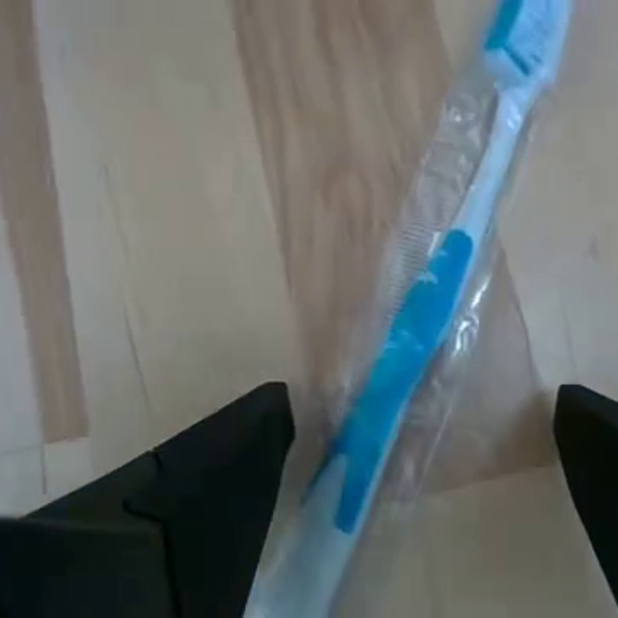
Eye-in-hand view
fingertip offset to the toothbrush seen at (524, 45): 2.0 centimetres right, 6.6 centimetres up, 2.6 centimetres forward.
